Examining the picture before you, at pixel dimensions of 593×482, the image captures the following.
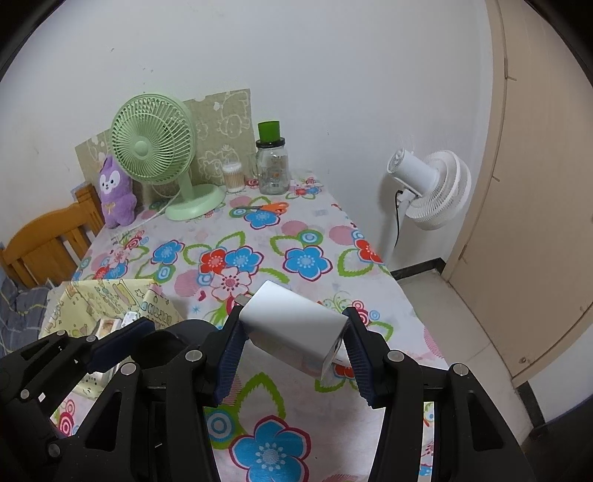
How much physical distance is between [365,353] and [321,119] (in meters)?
0.698

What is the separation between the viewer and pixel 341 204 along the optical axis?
2.722ft

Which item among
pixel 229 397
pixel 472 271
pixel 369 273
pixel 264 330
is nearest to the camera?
pixel 264 330

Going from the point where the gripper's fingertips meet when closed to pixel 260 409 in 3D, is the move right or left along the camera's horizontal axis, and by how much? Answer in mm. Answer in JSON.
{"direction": "left", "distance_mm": 39}

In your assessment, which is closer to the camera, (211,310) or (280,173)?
(211,310)

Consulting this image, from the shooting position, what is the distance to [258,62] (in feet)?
1.502

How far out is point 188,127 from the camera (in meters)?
0.364

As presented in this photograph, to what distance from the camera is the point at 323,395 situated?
0.728ft

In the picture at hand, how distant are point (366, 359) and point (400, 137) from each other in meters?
0.852

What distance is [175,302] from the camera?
0.330m

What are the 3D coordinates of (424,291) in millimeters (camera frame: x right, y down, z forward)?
(783, 229, 1203)

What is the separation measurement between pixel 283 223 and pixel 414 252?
0.980 m

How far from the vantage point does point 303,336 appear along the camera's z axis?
0.093 meters

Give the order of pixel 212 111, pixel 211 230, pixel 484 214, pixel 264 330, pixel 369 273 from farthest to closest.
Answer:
pixel 484 214, pixel 212 111, pixel 211 230, pixel 369 273, pixel 264 330

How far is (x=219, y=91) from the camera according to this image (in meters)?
0.490

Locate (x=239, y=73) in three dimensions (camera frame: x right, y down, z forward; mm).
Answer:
(-149, -493, 469)

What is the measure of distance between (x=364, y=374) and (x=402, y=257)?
4.059 ft

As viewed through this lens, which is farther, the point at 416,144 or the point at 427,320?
the point at 427,320

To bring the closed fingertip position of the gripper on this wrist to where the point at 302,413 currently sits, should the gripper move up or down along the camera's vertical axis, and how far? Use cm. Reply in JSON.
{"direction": "down", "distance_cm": 13.9}

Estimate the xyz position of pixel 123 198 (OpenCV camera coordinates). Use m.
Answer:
(-0.489, -0.159, 0.505)

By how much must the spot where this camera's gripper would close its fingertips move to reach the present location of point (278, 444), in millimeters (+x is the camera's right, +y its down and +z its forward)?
(-18, 165, 49)

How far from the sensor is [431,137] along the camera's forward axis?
70.7cm

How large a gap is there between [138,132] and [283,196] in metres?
0.387

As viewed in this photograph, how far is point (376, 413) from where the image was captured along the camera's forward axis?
196 millimetres

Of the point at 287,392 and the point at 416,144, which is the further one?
the point at 416,144

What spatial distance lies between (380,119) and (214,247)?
0.664m

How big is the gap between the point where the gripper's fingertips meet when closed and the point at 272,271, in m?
0.248
